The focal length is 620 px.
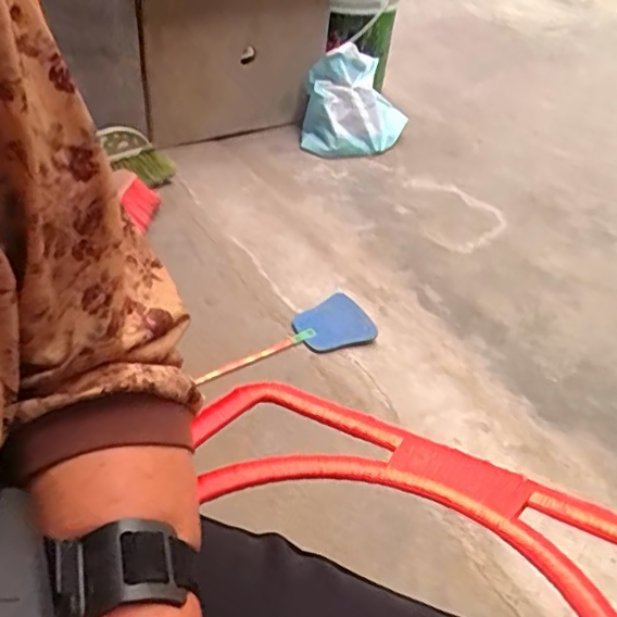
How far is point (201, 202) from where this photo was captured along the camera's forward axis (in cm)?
150.8

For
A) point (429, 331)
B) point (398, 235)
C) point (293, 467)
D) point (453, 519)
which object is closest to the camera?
point (293, 467)

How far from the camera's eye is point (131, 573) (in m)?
0.24

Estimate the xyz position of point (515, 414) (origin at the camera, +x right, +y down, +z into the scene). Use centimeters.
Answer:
(36.4, 18.6, 108.9)

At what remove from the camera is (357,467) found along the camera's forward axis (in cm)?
38.1

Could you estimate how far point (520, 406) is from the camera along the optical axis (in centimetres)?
110.7

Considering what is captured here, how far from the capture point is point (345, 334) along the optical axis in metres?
1.19

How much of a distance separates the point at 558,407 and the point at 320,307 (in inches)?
18.92

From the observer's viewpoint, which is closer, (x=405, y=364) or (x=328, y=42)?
(x=405, y=364)

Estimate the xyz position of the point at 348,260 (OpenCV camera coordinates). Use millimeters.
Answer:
(91, -111, 1426)

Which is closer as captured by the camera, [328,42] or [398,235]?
[398,235]

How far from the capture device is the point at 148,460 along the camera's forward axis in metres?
0.29

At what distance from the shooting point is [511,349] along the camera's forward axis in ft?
4.09

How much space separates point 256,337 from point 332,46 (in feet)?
3.46

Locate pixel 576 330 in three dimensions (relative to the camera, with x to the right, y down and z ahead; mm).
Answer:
(567, 47, 1312)

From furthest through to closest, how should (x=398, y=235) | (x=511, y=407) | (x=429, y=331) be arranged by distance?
(x=398, y=235) > (x=429, y=331) > (x=511, y=407)

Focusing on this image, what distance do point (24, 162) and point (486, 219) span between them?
1450mm

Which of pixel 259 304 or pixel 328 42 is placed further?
pixel 328 42

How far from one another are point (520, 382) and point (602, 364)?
172 mm

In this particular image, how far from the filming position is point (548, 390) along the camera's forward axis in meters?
1.15

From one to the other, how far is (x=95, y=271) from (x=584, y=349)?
114.8 centimetres

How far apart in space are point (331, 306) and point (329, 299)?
0.069ft

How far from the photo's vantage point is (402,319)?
4.149ft
